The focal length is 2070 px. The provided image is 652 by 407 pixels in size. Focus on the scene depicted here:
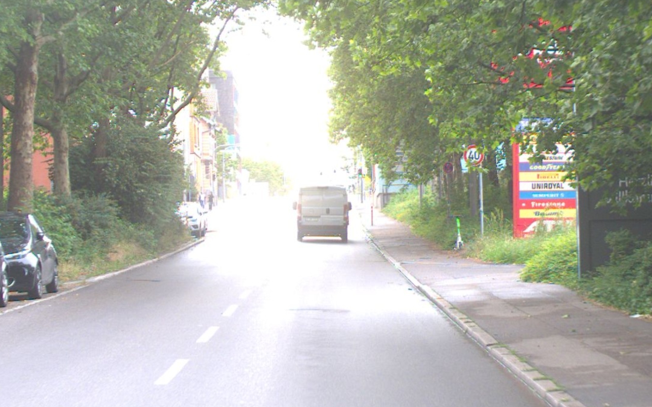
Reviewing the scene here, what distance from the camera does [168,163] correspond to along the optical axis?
6121 cm

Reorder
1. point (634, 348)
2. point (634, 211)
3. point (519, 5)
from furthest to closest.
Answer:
point (634, 211) → point (519, 5) → point (634, 348)

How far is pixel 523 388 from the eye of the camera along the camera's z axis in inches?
710

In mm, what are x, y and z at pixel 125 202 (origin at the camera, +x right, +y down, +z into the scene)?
(-4949, -13, 51263)

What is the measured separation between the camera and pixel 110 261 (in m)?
47.2

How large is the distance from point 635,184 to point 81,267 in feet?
40.9

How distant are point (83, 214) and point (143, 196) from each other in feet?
51.1

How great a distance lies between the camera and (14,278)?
107 feet

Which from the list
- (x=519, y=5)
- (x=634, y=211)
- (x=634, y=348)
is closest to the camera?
(x=634, y=348)

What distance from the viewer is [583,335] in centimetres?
2343

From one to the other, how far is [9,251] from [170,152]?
29990 millimetres

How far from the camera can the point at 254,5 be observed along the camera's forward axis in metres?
77.5

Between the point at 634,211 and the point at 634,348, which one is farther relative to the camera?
the point at 634,211

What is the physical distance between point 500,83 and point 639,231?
3372 millimetres

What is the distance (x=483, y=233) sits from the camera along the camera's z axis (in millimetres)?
64612

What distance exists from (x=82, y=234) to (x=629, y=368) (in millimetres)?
27472

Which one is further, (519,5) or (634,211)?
(634,211)

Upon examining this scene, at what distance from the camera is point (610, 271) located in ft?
121

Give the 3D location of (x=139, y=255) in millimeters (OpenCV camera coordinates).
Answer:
(-4692, 1306, 51986)

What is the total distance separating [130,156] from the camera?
200 feet

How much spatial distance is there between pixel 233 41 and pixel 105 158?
54.8ft

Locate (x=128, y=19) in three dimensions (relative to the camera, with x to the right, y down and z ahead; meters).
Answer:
(-5.13, -4.75, 53.89)
